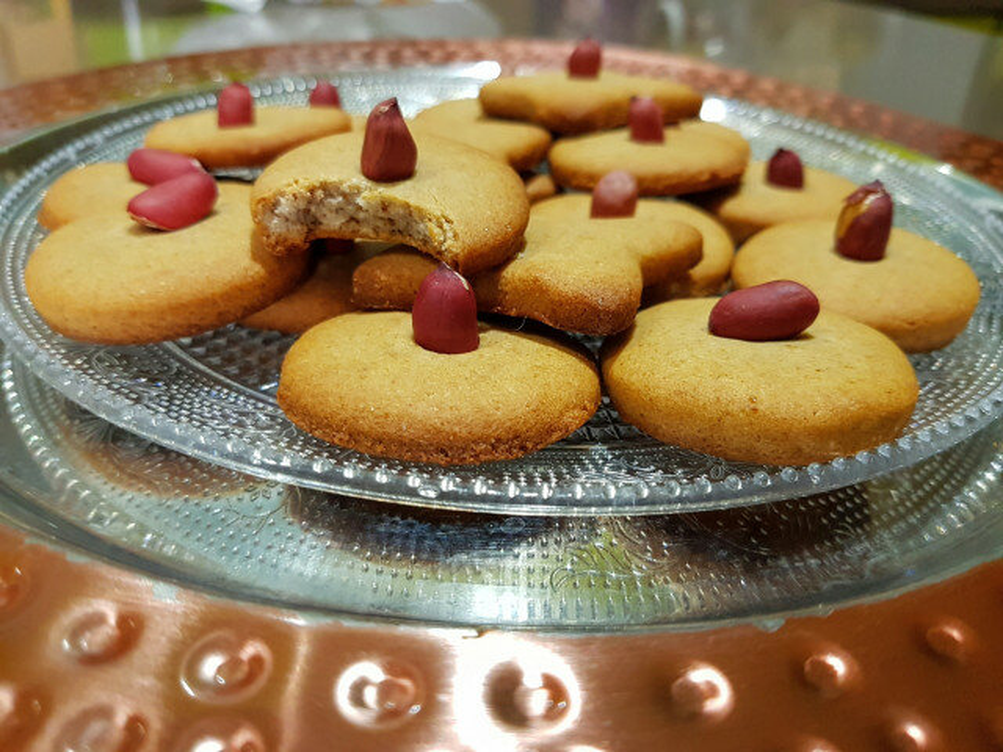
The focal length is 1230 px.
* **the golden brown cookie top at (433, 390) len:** 0.04 metres
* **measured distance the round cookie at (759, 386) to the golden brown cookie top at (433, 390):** 0.05 metres
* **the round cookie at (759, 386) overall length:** 0.05 metres
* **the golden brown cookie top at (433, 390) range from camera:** 0.17 metres
